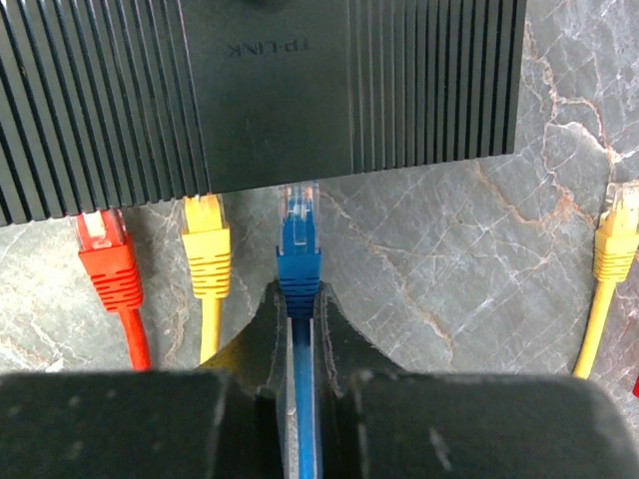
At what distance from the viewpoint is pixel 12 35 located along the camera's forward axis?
0.090m

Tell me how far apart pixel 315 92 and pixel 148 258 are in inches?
2.95

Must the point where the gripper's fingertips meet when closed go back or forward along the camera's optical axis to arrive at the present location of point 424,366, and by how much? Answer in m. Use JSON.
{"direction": "forward", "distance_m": 0.036}

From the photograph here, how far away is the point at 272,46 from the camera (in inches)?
4.04

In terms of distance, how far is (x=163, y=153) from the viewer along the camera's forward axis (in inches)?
4.23

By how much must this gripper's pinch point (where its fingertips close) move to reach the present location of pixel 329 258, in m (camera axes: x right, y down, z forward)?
(0.009, -0.011, 0.006)

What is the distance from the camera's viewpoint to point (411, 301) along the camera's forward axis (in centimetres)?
17.1

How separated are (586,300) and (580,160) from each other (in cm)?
6.8

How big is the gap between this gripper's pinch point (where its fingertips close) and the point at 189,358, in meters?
0.049

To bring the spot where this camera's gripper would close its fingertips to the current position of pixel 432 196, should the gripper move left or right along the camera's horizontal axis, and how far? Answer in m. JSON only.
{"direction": "right", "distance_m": 0.046}

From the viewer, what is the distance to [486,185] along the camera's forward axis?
16.3 centimetres

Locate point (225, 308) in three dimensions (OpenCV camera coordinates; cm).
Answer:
(-3.3, 2.4, 15.1)

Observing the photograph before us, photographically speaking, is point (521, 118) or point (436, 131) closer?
point (436, 131)

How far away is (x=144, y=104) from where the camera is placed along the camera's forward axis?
0.101 metres

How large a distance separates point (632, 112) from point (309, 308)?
152 mm

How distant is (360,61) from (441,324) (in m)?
0.114

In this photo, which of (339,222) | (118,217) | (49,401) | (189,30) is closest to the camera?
(49,401)

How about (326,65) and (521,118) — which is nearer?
(326,65)

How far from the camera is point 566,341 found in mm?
204

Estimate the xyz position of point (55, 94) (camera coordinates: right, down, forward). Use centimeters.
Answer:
(-5.9, -3.3, 9.5)

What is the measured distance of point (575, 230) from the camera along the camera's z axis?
0.182 metres

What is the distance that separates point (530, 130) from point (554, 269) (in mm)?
64

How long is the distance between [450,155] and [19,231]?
0.128 m

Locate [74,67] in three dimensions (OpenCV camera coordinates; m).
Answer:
(-0.056, -0.039, 0.096)

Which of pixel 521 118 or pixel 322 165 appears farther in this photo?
pixel 521 118

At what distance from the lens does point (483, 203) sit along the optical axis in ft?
0.541

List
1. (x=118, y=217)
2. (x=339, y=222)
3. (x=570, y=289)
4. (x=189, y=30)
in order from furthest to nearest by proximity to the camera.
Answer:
(x=570, y=289)
(x=339, y=222)
(x=118, y=217)
(x=189, y=30)
